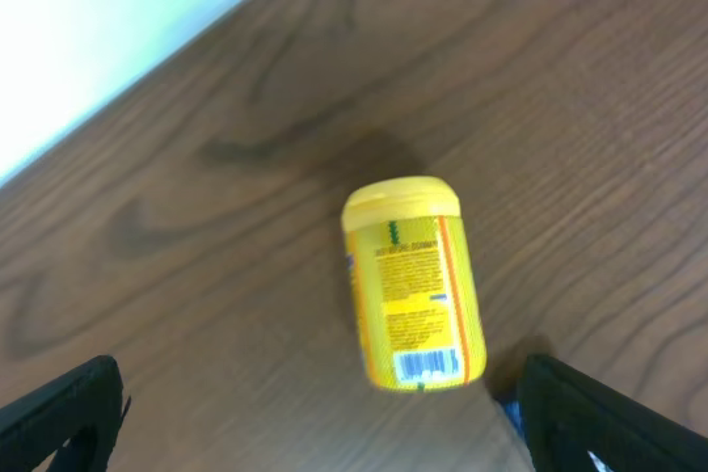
What is the depth value of the container? (in cm) 18.0cm.
Let's figure out how wide the container is. (in cm) 5.3cm.
If you measured the container with a tape, what would you get along its longest side? (in cm) 9.2cm.
